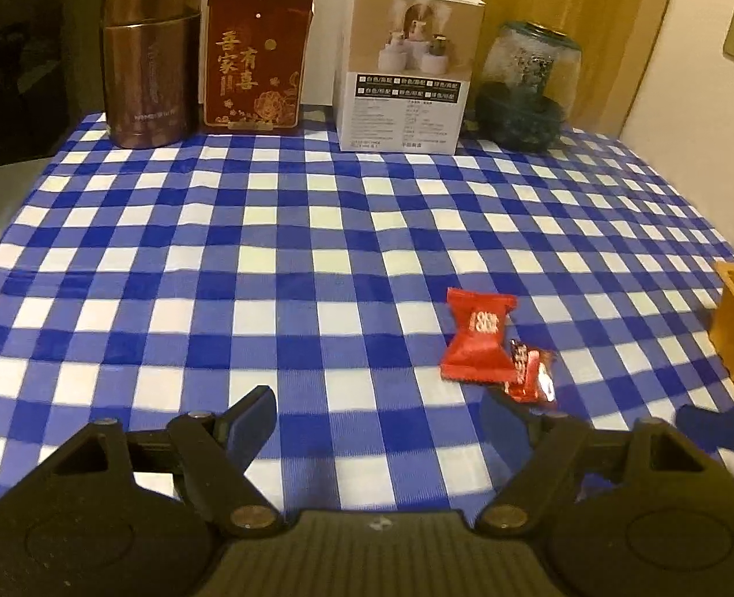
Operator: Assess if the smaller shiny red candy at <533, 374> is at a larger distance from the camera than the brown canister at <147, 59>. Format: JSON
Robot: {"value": false}
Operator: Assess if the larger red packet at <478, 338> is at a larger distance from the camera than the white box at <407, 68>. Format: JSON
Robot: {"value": false}
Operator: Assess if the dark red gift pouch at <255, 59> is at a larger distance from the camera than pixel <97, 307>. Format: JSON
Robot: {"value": true}
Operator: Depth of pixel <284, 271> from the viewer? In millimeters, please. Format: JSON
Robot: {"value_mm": 302}
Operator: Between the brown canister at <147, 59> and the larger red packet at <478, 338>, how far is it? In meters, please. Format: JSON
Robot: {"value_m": 0.395}
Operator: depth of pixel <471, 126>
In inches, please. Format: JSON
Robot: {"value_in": 21.2}
